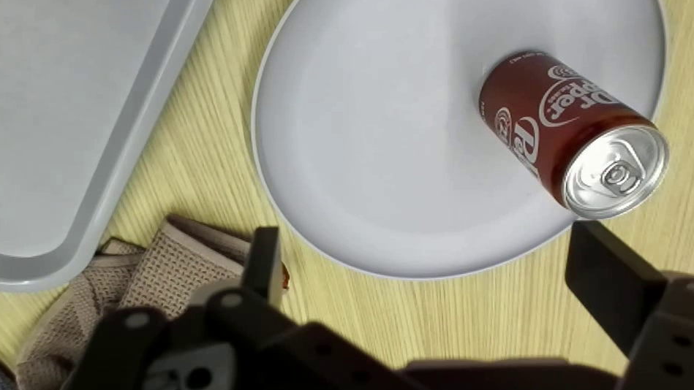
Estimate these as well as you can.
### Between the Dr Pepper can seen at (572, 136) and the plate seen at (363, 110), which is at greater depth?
The plate is further.

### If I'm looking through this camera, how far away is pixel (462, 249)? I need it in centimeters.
The camera is 42.1cm from pixel (462, 249).

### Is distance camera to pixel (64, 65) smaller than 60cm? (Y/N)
Y

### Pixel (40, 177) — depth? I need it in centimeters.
Somewhere near 33.2cm.

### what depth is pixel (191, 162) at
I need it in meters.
Approximately 0.346m.

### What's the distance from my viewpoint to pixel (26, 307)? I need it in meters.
About 0.394m.

